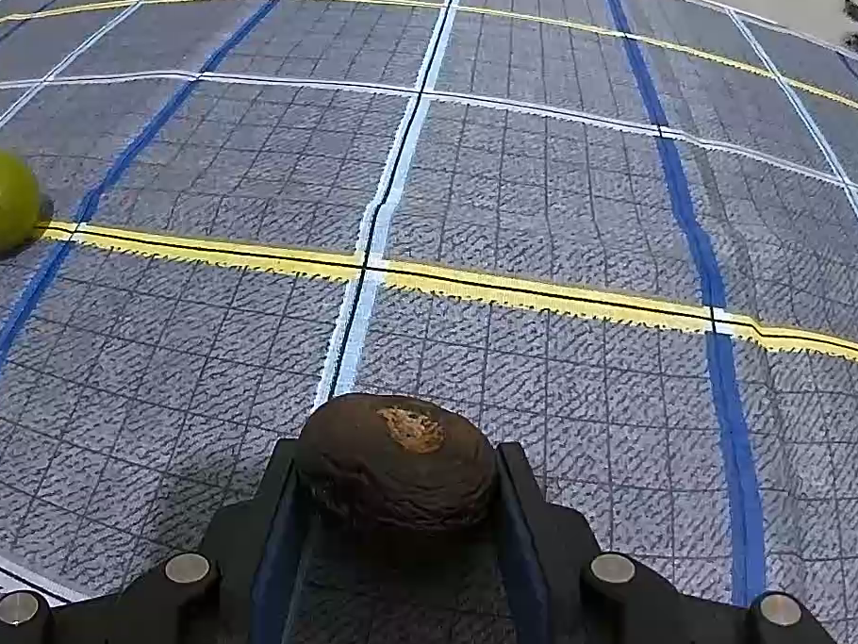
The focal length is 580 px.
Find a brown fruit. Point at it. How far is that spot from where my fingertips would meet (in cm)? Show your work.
Where the fingertips would meet: pixel (399, 470), depth ~ 12.9 cm
Brown fruit: pixel (399, 463), depth ~ 10.1 cm
Forward = object depth - fingertip depth = 10.1 - 12.9 = -2.8 cm
Right of the fingertips ~ 0.0 cm
Down from the fingertips ~ -0.9 cm
Total distance = sqrt(forward**2 + right**2 + down**2) = sqrt((-2.8)**2 + 0.0**2 + (-0.9)**2) = 2.9 cm
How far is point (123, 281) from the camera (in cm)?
16.5
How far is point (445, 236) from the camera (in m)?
0.177
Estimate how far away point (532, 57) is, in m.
0.261
